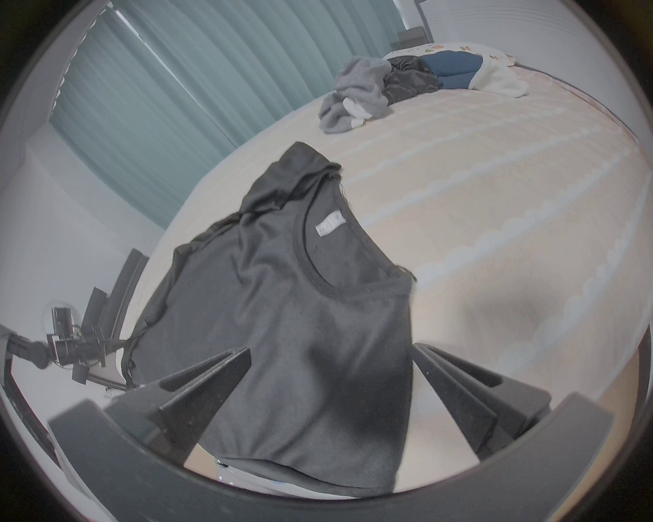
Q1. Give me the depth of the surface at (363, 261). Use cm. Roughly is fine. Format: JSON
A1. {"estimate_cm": 15}

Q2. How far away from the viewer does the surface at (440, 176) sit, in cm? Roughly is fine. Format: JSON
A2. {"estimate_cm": 15}

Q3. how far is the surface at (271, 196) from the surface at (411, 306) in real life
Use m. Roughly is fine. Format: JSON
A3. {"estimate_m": 0.22}

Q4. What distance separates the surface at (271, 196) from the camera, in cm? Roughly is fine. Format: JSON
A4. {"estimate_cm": 23}

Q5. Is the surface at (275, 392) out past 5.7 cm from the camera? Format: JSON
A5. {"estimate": true}

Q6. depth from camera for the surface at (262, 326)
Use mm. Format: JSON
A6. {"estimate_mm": 154}

